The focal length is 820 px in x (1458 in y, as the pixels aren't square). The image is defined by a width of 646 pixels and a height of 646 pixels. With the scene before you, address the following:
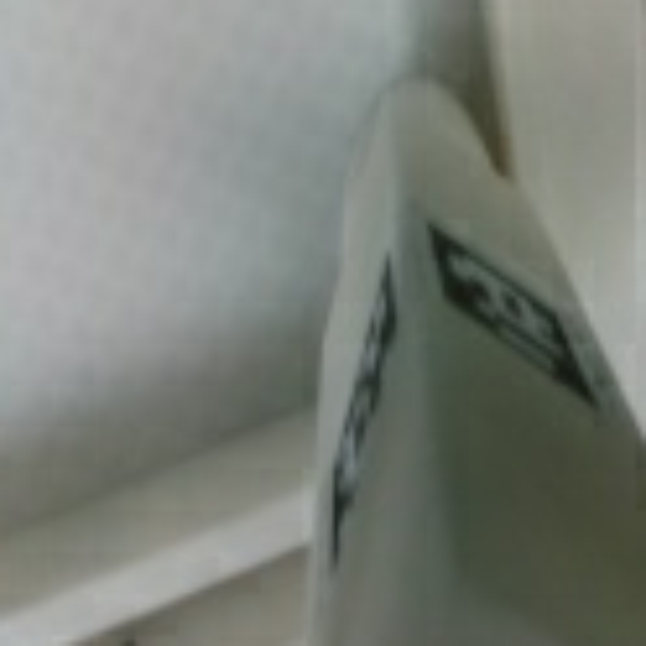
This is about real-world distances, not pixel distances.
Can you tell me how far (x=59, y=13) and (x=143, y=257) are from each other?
0.108 feet

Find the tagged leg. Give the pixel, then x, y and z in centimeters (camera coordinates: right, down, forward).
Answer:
[497,502], at (1.5, 0.9, 7.0)

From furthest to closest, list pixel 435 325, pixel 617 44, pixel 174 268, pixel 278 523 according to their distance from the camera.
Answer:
pixel 174 268 → pixel 278 523 → pixel 617 44 → pixel 435 325

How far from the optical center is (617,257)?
15.6 cm

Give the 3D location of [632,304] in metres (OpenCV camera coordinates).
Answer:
(0.062, -0.002, 0.158)

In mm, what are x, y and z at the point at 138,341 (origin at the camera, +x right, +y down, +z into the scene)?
(-41, 2, 192)

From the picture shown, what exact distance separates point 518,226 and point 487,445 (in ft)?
0.179

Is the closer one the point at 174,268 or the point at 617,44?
the point at 617,44

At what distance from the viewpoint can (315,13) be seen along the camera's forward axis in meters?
0.177

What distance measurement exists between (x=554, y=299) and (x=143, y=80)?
9.9cm

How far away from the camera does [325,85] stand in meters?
0.180

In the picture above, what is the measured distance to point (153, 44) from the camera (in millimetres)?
180

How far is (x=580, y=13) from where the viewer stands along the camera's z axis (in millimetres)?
148

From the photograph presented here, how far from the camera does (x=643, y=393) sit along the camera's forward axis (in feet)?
0.529

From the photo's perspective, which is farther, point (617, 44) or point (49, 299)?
point (49, 299)

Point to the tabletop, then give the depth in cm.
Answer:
[106,138], 18.4 cm

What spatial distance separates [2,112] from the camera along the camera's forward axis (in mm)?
184

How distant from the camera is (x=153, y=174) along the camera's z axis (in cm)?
18.5

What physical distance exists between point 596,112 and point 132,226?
0.329 ft
